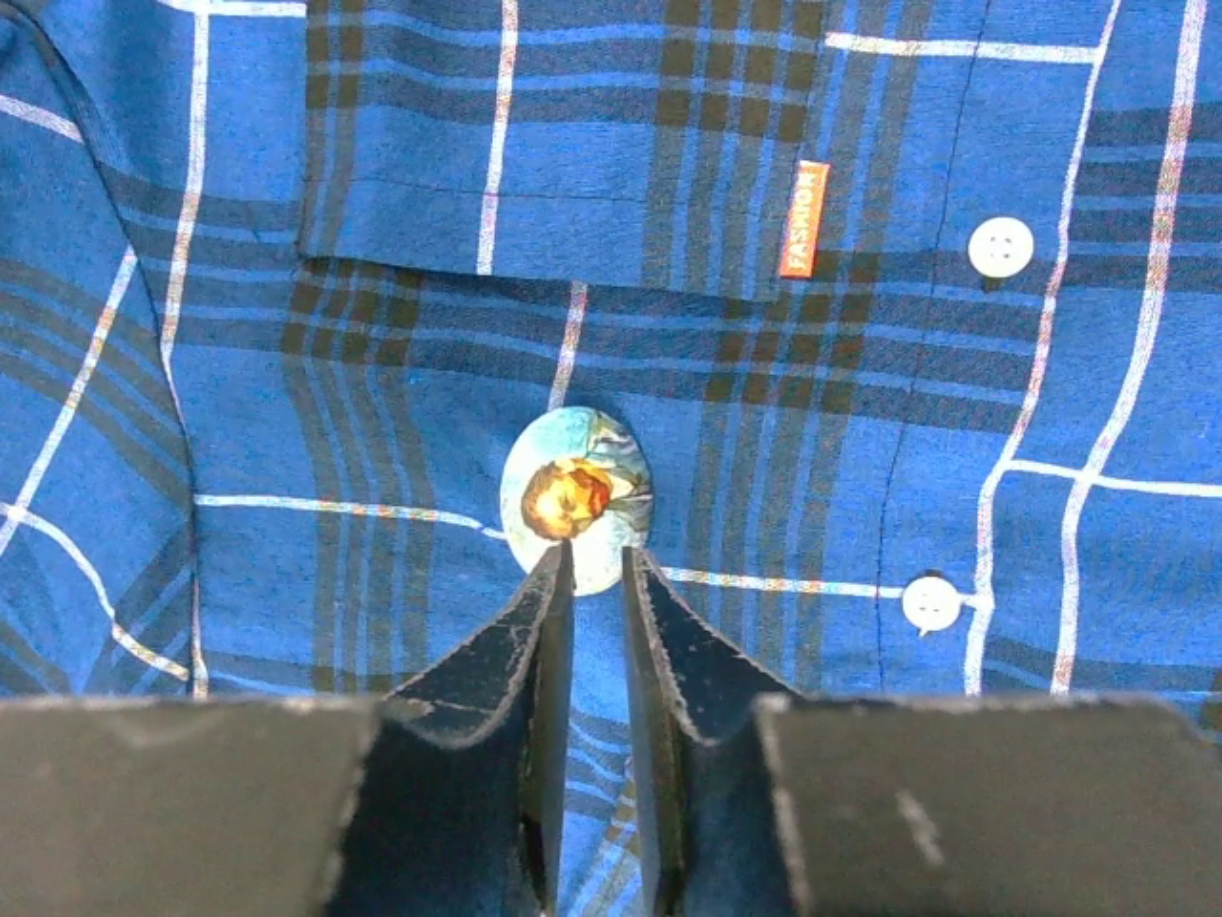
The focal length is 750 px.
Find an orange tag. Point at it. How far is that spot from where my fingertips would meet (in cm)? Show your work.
Where the fingertips would meet: pixel (597, 564), depth ≈ 14.9 cm
Orange tag: pixel (810, 216), depth ≈ 16.9 cm
Ahead = object depth - fingertip depth = 16.9 - 14.9 = 2.0 cm
Right of the fingertips ≈ 4.8 cm
Down from the fingertips ≈ -7.6 cm
Straight-line distance = √(ahead² + right² + down²) = √(2.0² + 4.8² + (-7.6)²) = 9.2 cm
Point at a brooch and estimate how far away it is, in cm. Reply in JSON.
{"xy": [579, 501], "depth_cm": 17.6}
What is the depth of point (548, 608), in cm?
10.9
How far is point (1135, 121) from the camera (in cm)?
15.3
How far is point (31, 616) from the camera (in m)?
0.21
